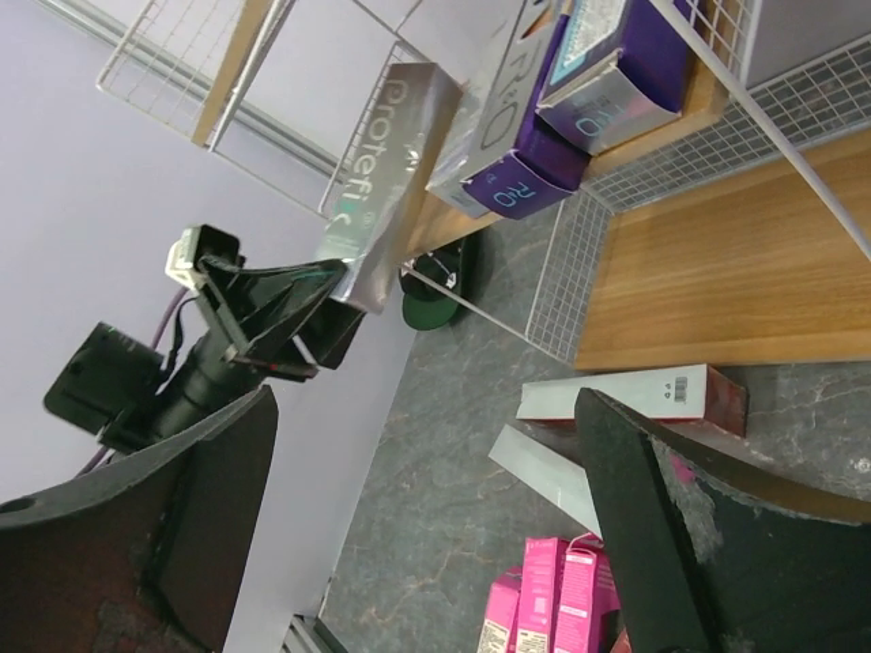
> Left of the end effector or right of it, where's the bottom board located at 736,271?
Right
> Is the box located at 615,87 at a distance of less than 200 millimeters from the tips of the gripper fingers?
Yes
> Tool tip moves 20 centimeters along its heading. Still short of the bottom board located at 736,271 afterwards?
Yes
